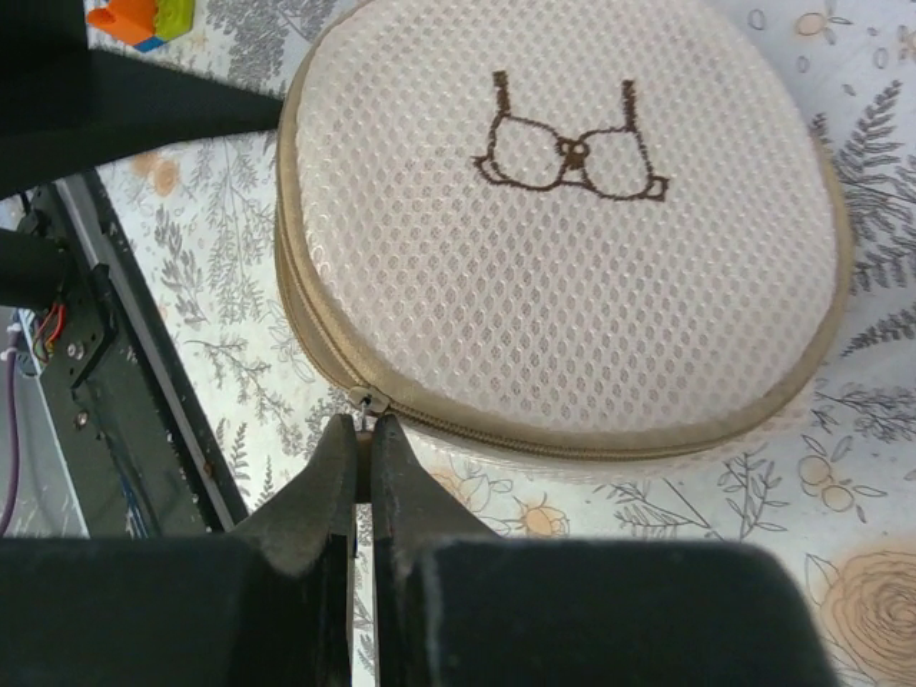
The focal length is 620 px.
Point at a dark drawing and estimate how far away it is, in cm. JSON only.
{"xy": [563, 172], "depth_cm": 16.3}
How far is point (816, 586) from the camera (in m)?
0.203
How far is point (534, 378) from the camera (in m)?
0.147
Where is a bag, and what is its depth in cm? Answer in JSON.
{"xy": [563, 236], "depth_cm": 15.7}
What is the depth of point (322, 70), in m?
0.172
